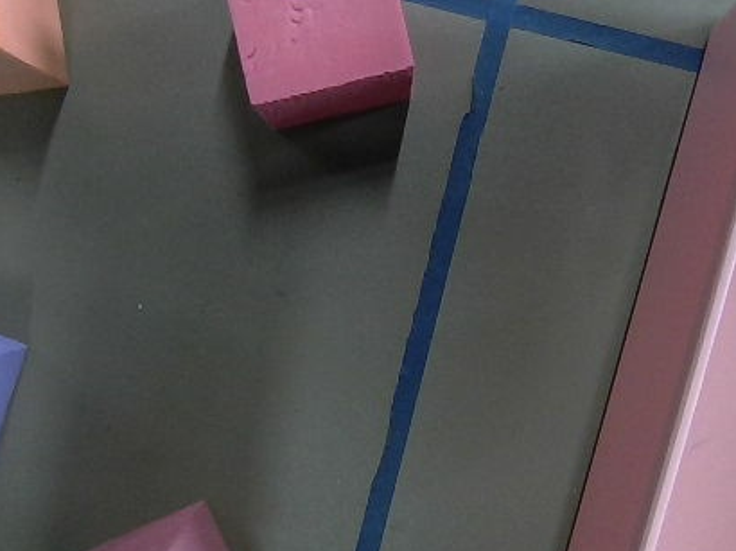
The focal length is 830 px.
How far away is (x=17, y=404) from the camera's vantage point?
0.360 meters

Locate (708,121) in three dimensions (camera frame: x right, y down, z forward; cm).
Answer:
(12.9, -5.9, 31.1)

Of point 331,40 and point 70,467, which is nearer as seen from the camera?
point 331,40

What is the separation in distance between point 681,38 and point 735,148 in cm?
9.9

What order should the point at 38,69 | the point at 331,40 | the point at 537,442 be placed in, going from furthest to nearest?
the point at 537,442
the point at 38,69
the point at 331,40

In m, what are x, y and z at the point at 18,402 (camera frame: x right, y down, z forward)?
(-0.149, 0.055, 0.360)

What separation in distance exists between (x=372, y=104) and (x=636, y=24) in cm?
11.7

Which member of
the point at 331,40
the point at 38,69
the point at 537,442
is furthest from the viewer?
the point at 537,442

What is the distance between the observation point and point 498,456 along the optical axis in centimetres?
35.4

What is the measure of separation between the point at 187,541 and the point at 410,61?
0.198m

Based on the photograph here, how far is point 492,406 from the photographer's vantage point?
0.353 metres

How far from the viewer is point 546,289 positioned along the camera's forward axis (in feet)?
1.152

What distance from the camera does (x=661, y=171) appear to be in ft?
1.143

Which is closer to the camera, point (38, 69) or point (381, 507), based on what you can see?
point (38, 69)

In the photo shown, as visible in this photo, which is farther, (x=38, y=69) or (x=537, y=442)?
(x=537, y=442)

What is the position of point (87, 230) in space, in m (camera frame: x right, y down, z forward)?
(-0.119, -0.019, 0.357)

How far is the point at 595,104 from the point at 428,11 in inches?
3.18

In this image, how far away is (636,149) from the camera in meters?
0.349

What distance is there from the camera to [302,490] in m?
0.357

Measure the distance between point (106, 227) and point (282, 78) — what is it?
0.112 metres

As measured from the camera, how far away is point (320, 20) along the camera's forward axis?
0.295 meters

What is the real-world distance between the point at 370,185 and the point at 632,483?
0.520 ft

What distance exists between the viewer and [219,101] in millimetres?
354
